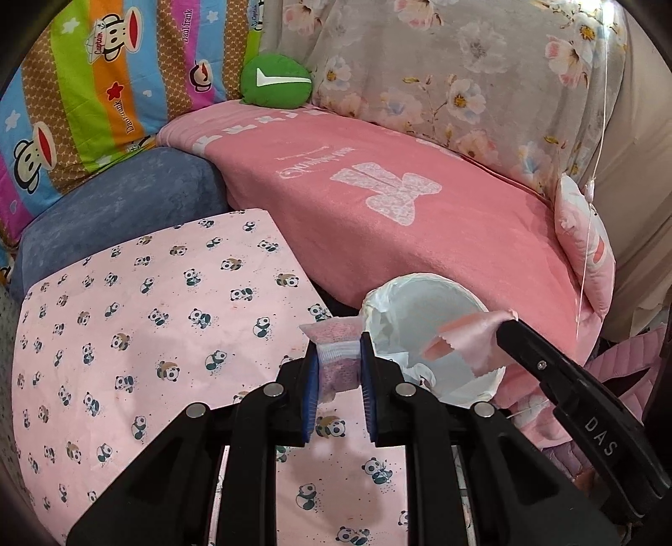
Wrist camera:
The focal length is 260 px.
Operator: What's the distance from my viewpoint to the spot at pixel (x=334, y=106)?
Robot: 103.3 centimeters
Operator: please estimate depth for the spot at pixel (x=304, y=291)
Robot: 39.1 centimeters
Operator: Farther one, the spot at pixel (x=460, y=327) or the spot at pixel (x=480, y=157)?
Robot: The spot at pixel (x=480, y=157)
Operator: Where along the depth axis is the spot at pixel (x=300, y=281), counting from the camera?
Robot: 40.4 centimeters
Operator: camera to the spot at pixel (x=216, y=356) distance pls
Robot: 29.4 centimeters
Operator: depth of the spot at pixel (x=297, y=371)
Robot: 9.1 centimeters
